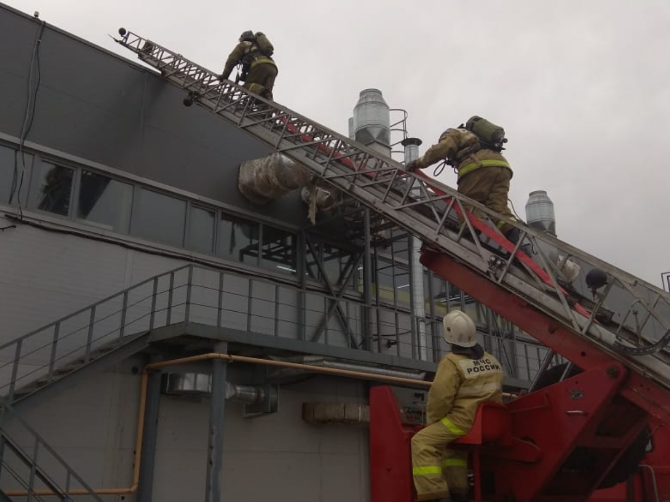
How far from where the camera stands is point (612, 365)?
523cm

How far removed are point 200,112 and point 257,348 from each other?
565 centimetres

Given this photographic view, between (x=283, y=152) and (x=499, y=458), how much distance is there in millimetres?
6939

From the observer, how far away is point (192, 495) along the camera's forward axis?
1052 cm

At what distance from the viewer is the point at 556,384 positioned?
5.49 meters

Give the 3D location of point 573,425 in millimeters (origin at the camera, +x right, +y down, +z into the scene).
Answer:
(2020, 1483, 5301)

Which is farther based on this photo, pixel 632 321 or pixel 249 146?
pixel 249 146

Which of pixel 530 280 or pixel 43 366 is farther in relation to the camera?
pixel 43 366

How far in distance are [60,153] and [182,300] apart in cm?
349

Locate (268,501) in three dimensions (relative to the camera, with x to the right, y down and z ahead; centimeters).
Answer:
(-123, 463, 1141)

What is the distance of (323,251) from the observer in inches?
587

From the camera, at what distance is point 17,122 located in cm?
1073

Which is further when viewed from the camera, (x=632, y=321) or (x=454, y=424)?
(x=632, y=321)

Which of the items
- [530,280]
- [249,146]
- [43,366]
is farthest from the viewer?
[249,146]

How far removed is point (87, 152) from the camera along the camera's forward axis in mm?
11544

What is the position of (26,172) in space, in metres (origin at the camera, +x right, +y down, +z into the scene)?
(-5.41, -1.38, 10.68)

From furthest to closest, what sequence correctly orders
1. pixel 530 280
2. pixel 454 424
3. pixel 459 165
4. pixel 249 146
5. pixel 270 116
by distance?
pixel 249 146 → pixel 270 116 → pixel 459 165 → pixel 530 280 → pixel 454 424

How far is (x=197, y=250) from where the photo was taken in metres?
12.6

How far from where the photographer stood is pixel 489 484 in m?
5.71

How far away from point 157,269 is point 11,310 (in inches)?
108

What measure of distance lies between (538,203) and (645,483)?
16374 millimetres

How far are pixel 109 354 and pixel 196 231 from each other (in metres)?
3.94

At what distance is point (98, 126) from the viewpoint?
1184cm
